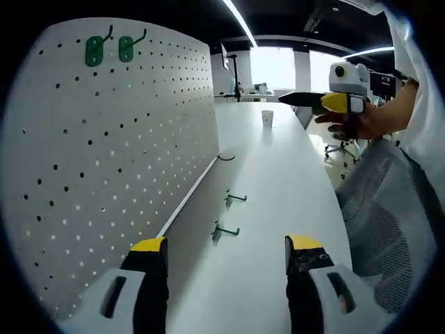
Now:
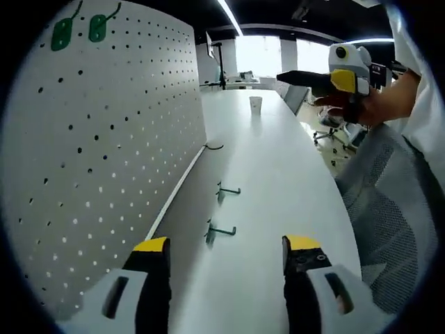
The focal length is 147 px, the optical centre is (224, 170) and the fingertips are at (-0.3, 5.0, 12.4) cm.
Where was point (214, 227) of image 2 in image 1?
[220, 227]
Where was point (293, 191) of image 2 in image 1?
[295, 201]
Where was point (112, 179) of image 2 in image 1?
[125, 189]
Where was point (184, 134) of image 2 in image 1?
[199, 145]
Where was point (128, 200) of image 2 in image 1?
[139, 208]
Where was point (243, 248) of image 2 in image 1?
[247, 249]
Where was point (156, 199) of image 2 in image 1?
[165, 209]
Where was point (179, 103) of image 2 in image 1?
[196, 117]
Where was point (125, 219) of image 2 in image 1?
[135, 224]
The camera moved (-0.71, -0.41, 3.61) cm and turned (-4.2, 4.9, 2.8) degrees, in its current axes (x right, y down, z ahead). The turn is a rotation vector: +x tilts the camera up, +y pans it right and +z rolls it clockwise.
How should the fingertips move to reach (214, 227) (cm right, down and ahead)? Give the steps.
Same point in image 1: (220, 227)
Lens distortion: too large to triangulate
Depth by eye ~ 22.4 cm
Right of the camera ~ -1.7 cm
Down from the camera ~ 9.2 cm
From the fingertips = (right, down, depth) - fingertips = (-1.7, 9.2, 22.4) - (-0.3, 5.0, 12.4) = (-1.4, 4.2, 10.0) cm
Between the fingers? no
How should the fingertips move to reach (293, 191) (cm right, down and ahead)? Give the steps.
Same point in image 1: (295, 201)
Lens distortion: too large to triangulate
Depth by eye ~ 27.0 cm
Right of the camera ~ 13.6 cm
Down from the camera ~ 4.3 cm
From the fingertips = (right, down, depth) - fingertips = (13.6, 4.3, 27.0) - (-0.3, 5.0, 12.4) = (13.9, -0.7, 14.6) cm
Between the fingers? no
